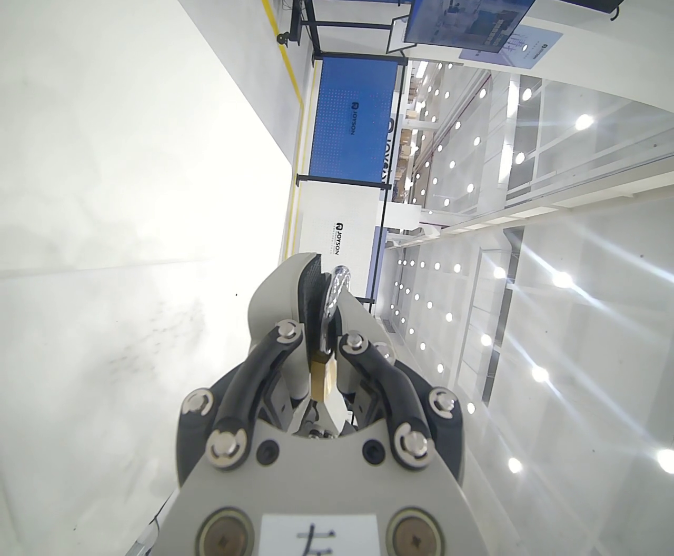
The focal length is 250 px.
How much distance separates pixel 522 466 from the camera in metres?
5.329

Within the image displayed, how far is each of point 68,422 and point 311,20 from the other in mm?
3330

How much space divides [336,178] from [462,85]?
605.5cm

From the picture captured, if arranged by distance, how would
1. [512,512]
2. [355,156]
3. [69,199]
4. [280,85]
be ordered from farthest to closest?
[512,512], [355,156], [280,85], [69,199]

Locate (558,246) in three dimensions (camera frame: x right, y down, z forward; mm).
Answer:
(4801, -659, 4979)

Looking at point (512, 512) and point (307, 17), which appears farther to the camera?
point (512, 512)

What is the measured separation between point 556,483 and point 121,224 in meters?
7.817

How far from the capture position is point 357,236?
3110 mm

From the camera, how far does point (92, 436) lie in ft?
0.665

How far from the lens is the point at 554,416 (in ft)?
15.910

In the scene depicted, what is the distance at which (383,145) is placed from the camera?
292.7 centimetres

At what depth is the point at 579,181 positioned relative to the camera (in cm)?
421.9

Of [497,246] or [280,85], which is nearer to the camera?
[280,85]

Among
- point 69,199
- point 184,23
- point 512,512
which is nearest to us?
point 69,199

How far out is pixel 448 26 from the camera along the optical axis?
1727mm

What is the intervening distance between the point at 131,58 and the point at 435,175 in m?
9.329

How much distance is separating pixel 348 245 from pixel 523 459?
6572 millimetres

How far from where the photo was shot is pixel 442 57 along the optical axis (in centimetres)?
256.7

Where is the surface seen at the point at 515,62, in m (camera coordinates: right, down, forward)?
(1.921, -2.202, 2.346)

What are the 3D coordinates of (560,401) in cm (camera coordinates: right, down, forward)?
(474.5, 250.9, 478.5)

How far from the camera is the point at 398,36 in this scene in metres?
2.089

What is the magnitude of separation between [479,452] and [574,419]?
2.841 metres

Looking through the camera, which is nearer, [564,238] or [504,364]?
[564,238]
